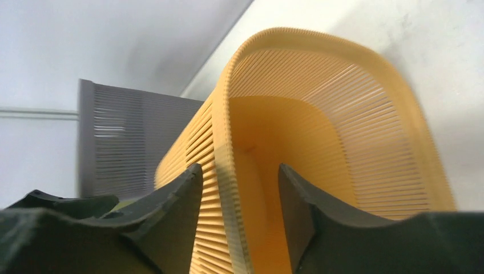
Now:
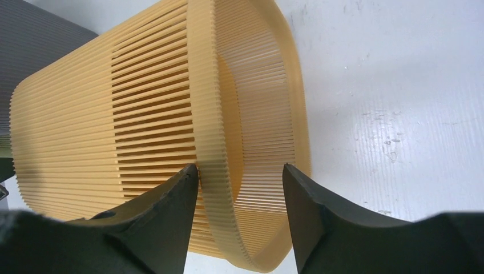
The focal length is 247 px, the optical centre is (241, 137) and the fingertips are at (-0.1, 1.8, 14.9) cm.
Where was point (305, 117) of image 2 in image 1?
[437, 161]
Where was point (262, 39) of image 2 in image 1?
[357, 80]
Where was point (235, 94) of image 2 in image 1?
[339, 146]
